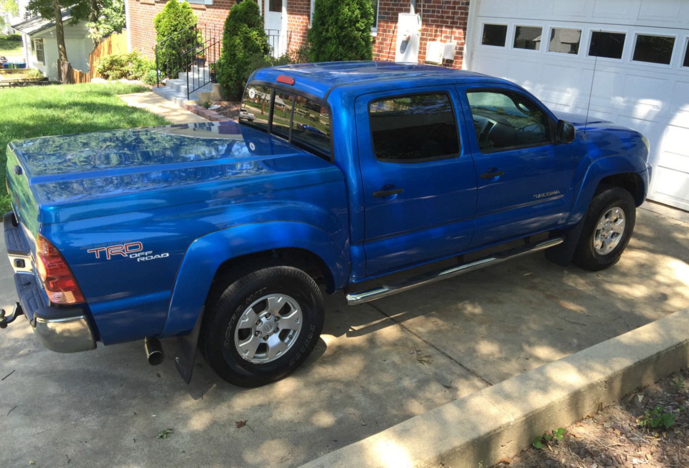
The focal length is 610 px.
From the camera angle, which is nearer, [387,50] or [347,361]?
[347,361]

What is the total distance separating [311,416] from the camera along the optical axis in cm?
367

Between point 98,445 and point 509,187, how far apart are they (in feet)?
10.8

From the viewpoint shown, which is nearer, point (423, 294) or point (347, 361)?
point (347, 361)

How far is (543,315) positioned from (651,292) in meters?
1.19

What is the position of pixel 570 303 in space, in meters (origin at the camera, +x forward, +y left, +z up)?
(5.20, -1.91, -0.59)

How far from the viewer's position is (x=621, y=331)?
476 cm

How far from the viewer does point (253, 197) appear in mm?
3611

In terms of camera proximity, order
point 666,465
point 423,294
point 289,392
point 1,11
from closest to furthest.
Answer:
point 666,465, point 289,392, point 423,294, point 1,11

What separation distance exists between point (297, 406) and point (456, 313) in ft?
5.74

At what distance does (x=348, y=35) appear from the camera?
10586mm

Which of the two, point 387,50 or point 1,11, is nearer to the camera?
point 387,50

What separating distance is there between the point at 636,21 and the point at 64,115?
30.2ft

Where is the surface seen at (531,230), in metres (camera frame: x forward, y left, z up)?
(5.12, -1.56, 0.03)

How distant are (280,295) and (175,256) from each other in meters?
0.73

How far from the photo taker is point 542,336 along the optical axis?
4.65m

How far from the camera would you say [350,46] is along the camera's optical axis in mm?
10672

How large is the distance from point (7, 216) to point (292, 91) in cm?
218

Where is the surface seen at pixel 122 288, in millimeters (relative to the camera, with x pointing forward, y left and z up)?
(3227, 1168, -289)

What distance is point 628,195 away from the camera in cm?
561

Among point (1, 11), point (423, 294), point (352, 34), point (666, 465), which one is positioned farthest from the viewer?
point (1, 11)

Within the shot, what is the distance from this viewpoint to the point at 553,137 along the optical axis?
494 cm

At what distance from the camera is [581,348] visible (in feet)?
14.8
